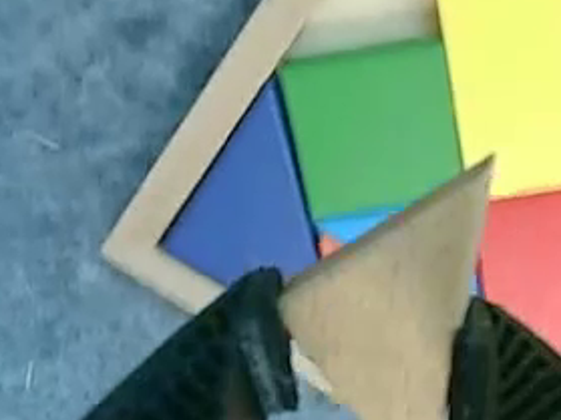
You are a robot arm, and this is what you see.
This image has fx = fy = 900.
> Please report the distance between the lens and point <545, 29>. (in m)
0.181 m from the camera.
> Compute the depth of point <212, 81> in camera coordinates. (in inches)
Somewhere near 7.8 in.
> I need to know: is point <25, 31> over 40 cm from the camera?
nope
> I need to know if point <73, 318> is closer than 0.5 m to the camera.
yep
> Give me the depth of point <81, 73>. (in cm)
21.0 cm, roughly.
